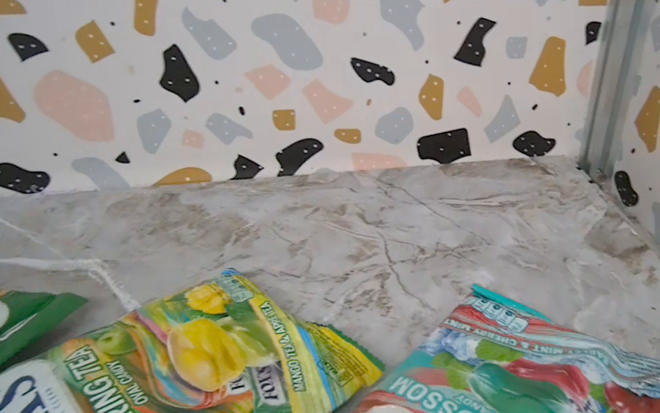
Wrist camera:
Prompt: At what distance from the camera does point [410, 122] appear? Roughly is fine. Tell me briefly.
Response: Looking through the camera, point [410, 122] is about 50 centimeters away.

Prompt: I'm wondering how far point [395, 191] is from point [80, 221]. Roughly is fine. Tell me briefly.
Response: A straight line from point [80, 221] to point [395, 191] would be 25 centimeters long.

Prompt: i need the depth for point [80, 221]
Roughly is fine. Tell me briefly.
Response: Point [80, 221] lies at roughly 44 centimeters from the camera.

